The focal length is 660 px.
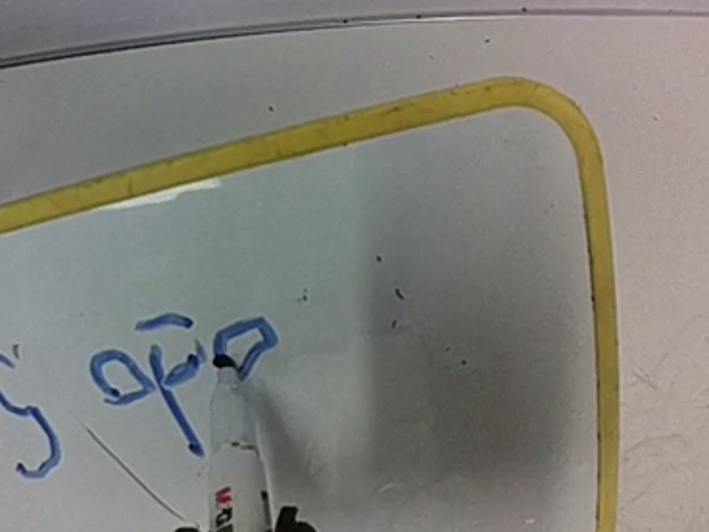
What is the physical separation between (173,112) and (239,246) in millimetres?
370

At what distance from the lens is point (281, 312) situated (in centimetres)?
14.0

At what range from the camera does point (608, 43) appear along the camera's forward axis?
1.503 ft

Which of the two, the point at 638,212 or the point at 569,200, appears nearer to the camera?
the point at 569,200

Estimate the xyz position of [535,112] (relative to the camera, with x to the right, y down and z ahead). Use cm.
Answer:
(3.8, -3.1, 13.1)

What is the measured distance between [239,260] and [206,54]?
0.426 m

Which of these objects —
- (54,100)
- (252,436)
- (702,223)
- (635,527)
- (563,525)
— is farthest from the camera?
(54,100)

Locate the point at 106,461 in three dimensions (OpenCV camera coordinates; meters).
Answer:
(-0.059, 0.049, 0.149)

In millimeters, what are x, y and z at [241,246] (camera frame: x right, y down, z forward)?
(-23, -4, 134)

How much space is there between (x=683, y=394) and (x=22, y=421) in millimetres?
282

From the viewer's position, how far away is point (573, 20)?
1.574 ft

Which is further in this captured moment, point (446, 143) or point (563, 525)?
point (563, 525)

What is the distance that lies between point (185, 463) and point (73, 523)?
3.8 centimetres

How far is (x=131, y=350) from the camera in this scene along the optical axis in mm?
140

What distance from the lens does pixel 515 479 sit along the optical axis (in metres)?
0.159

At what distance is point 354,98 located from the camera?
0.448 metres

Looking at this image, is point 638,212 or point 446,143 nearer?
point 446,143

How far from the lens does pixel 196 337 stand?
14.0cm

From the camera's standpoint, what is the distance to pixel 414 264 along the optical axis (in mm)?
139

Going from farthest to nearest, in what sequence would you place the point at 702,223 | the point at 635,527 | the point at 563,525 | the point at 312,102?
the point at 312,102 → the point at 702,223 → the point at 635,527 → the point at 563,525

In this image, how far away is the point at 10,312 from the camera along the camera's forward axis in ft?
0.441

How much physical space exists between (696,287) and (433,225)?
0.253 metres

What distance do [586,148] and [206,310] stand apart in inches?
3.47
